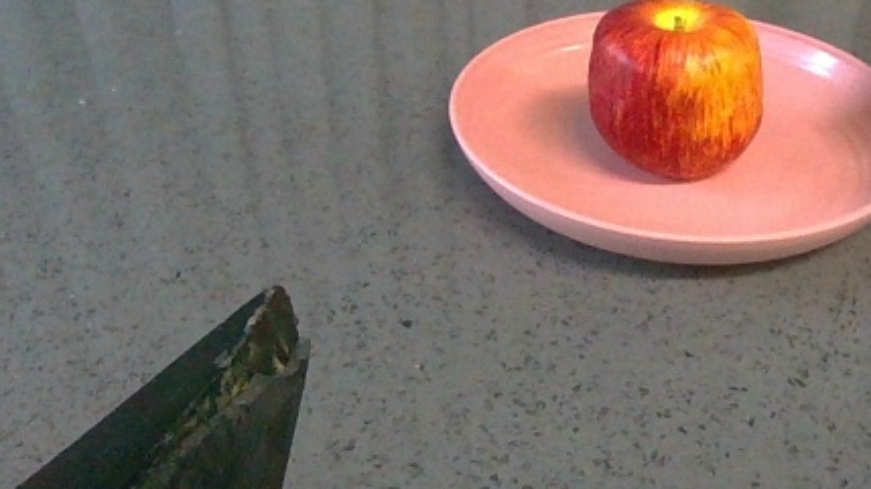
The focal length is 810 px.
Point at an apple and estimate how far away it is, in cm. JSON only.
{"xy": [675, 76], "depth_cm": 29.8}
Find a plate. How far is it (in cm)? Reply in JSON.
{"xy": [837, 151], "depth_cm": 35.2}
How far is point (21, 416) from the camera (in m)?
0.234
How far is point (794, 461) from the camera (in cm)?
22.3
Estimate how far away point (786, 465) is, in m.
0.221
